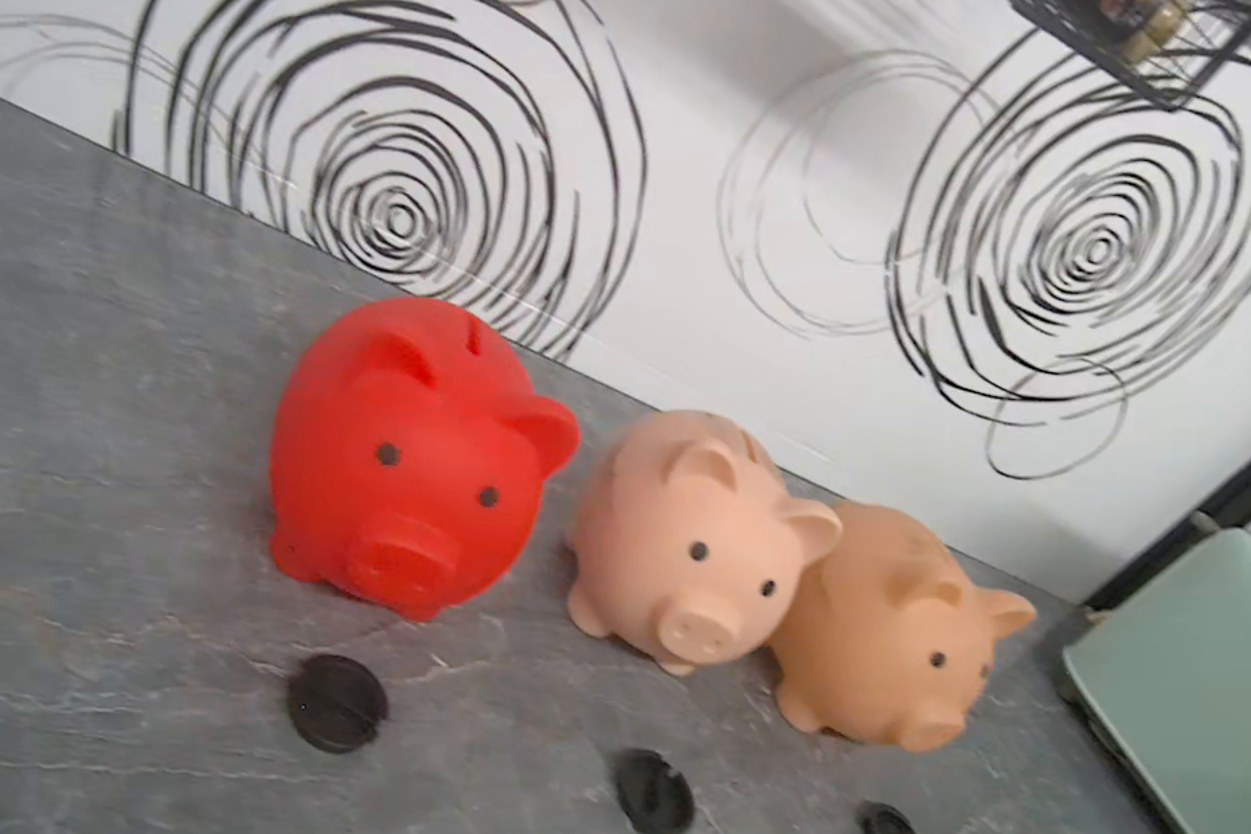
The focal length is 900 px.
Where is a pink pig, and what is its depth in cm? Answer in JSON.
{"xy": [692, 532], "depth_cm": 37.2}
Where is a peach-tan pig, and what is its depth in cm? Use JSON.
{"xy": [888, 633], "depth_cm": 41.9}
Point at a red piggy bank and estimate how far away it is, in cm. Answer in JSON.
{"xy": [423, 442], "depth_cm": 29.9}
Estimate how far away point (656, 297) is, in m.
0.64
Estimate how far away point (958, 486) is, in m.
0.79
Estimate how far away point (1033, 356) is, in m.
0.72
